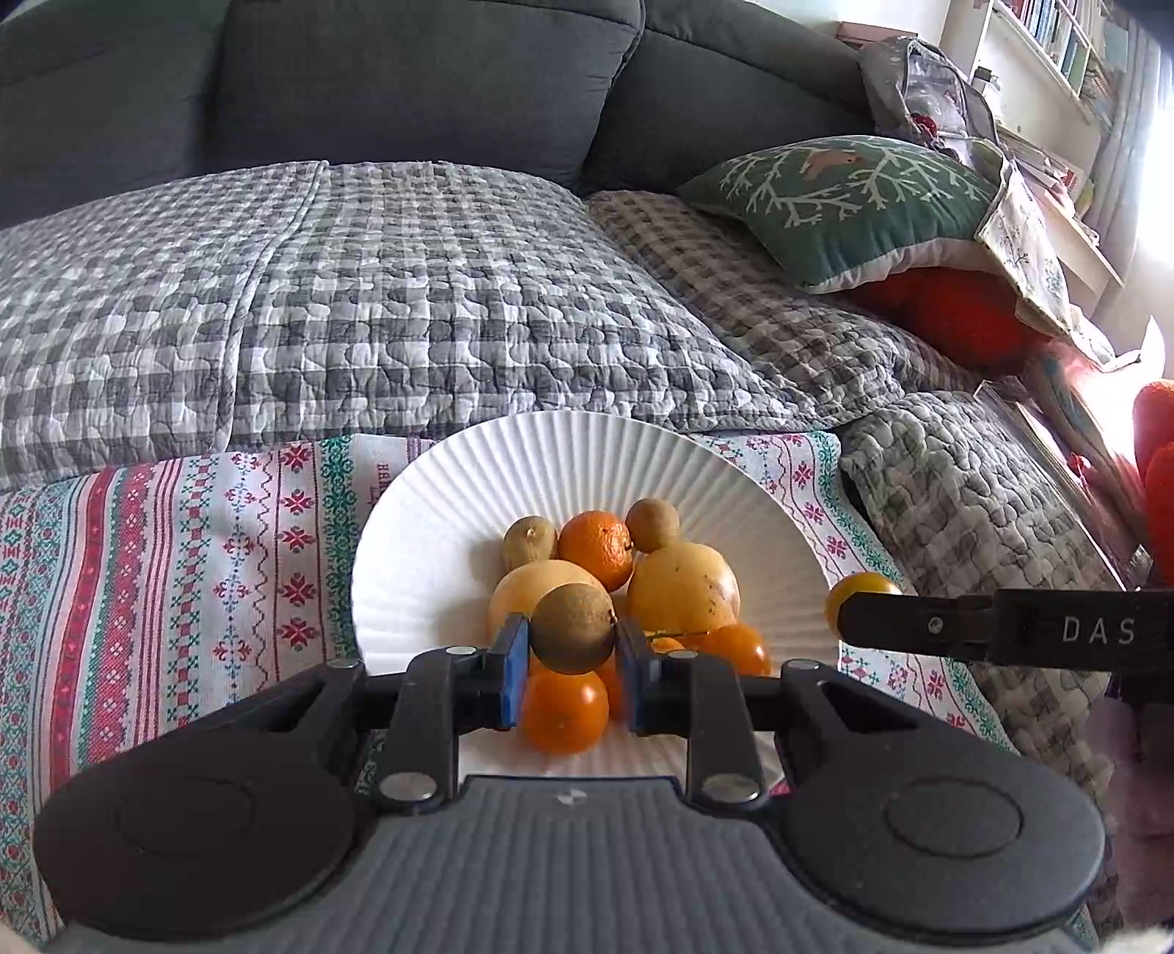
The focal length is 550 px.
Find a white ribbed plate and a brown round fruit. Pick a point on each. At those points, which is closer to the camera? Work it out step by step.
White ribbed plate: at (441, 514), depth: about 24.1 cm
Brown round fruit: at (573, 630), depth: about 14.5 cm
Comparison: 14.5 < 24.1
Answer: brown round fruit
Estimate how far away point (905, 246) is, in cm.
39.4
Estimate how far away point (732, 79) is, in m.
0.633
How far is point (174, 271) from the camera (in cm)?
28.0
